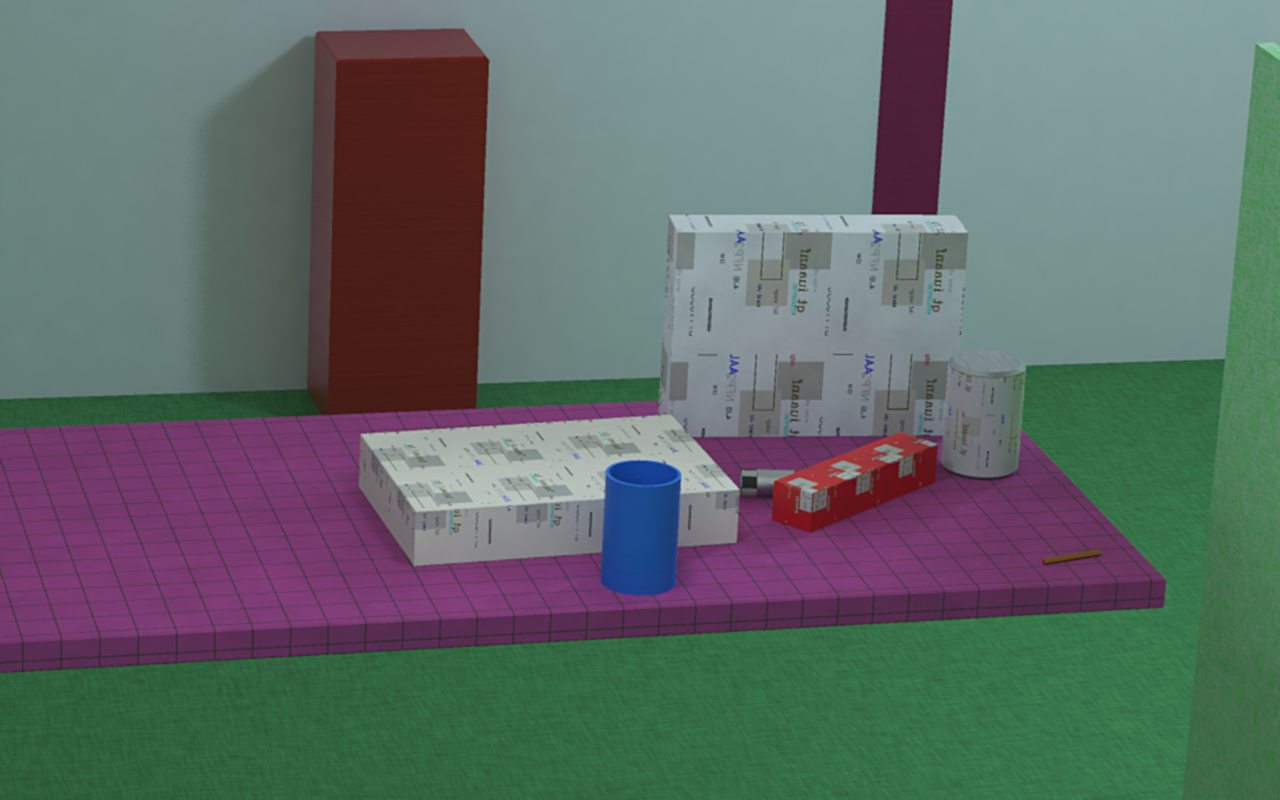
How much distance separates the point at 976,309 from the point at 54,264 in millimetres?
1415

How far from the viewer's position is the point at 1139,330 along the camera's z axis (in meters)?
6.88

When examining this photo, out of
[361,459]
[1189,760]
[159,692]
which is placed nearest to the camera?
[361,459]

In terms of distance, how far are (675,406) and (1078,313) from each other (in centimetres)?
262.3

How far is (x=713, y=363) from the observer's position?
4.30 m

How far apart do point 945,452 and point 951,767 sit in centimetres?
122.9

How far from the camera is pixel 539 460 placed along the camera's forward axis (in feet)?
13.42

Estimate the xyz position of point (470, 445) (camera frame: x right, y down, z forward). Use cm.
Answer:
(-15.7, 4.2, 411.8)

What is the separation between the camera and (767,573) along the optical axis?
399.6cm

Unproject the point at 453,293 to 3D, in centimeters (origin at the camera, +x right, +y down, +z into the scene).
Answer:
(-27.0, -15.4, 641.8)

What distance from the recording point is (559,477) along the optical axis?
159.46 inches

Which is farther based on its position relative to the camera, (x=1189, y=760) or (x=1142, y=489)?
(x=1142, y=489)

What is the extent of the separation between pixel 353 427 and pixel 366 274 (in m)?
2.08

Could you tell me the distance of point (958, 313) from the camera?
14.170ft

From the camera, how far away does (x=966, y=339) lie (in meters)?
6.82

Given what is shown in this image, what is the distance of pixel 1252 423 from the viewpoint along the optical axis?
4.51 m

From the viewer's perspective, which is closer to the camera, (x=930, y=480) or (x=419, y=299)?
(x=930, y=480)
